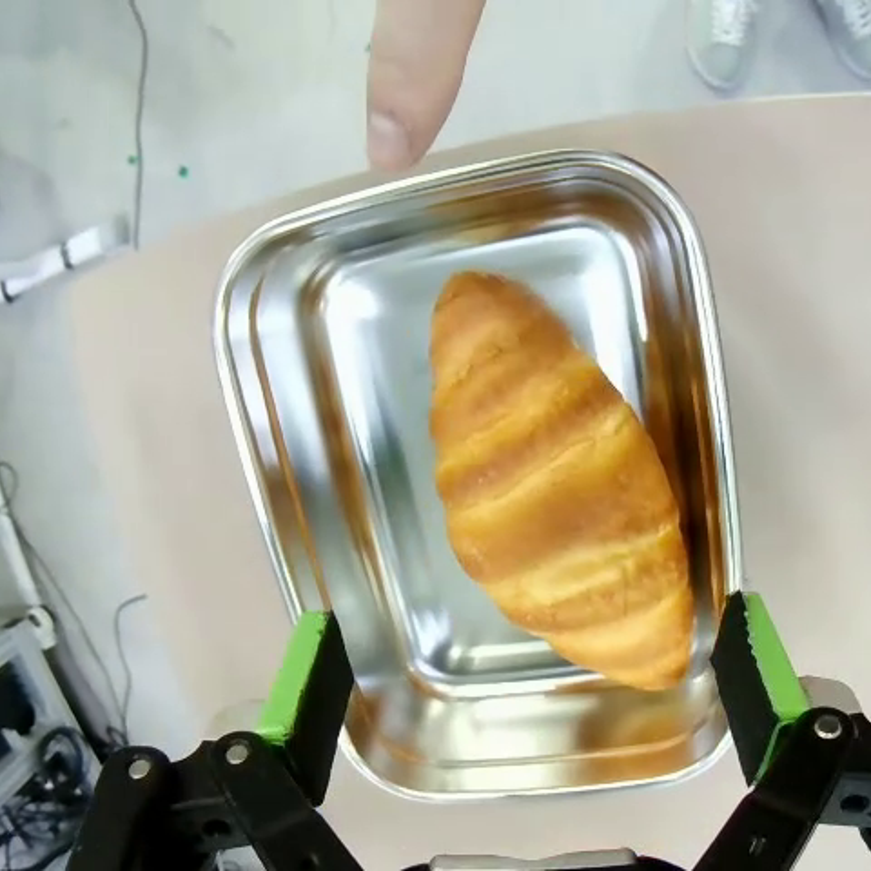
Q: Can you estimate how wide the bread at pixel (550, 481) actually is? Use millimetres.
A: 63 mm.
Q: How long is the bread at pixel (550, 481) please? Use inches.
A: 4.5 in.
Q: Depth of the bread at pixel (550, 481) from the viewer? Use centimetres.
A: 17.4 cm.
